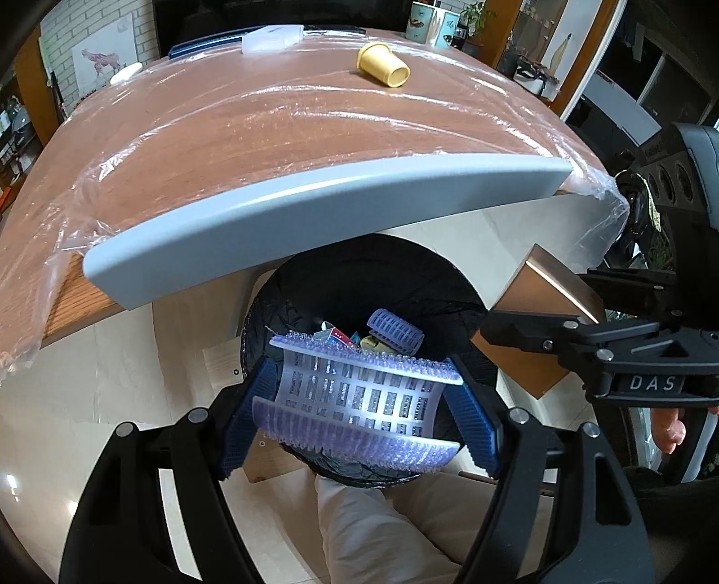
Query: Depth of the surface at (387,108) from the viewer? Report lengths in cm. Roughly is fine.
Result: Looks like 16 centimeters.
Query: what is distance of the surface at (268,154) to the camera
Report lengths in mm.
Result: About 125 millimeters from the camera.
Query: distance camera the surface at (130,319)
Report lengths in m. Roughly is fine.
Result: Depth: 0.71 meters.
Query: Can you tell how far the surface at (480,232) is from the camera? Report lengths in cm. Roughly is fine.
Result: Roughly 105 centimeters from the viewpoint.
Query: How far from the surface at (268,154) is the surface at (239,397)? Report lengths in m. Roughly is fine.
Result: Looks like 0.12 meters.
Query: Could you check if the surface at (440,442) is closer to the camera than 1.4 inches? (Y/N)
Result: N
